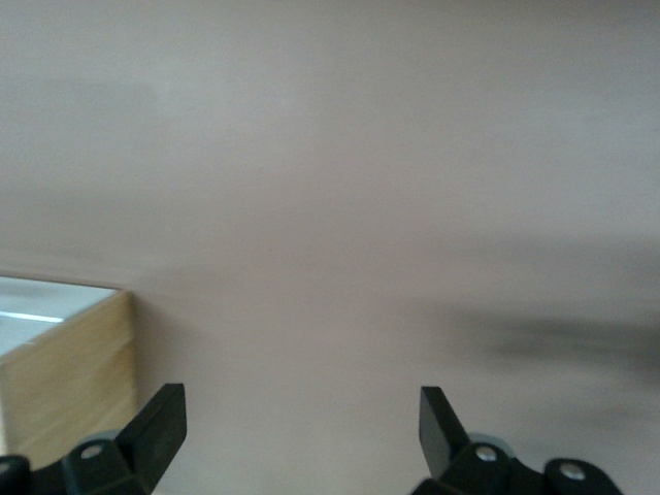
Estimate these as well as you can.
Q: How far do you reckon the surface at column 635, row 406 is from the surface at column 221, row 53? In centimeters, please.
A: 70 centimeters
Q: Estimate the distance from the camera to the surface at column 132, row 73. In centimeters, please.
A: 49 centimeters
Q: What distance is there between the surface at column 553, row 159 and the surface at column 132, row 73? In centimeters, please.
A: 52 centimeters
Q: depth from camera for the surface at column 553, row 159
In centimeters, please.
A: 46 centimeters
Q: depth from camera for the surface at column 635, row 406
In centimeters, please.
A: 53 centimeters
Q: I'd like the distance from the camera to the surface at column 119, row 295. In centimeters, please.
A: 54 centimeters
Q: what is distance of the surface at column 277, row 469 to the camera
In centimeters, please.
A: 61 centimeters
Q: need distance the surface at column 581, row 249 to the surface at column 277, row 469
In centimeters, please.
A: 53 centimeters
